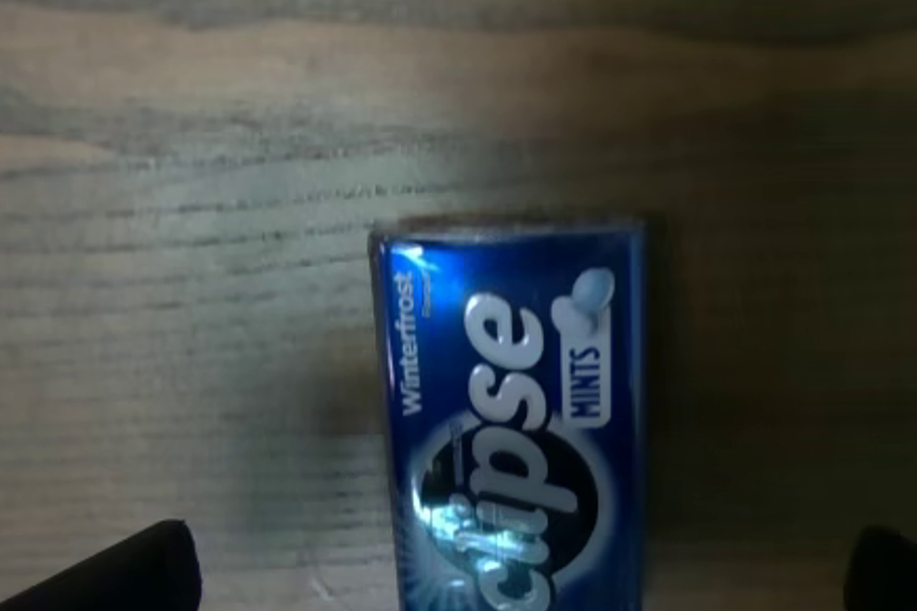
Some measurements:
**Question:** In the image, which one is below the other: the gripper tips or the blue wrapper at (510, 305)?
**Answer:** The gripper tips

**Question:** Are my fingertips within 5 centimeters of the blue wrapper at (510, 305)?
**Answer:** Yes

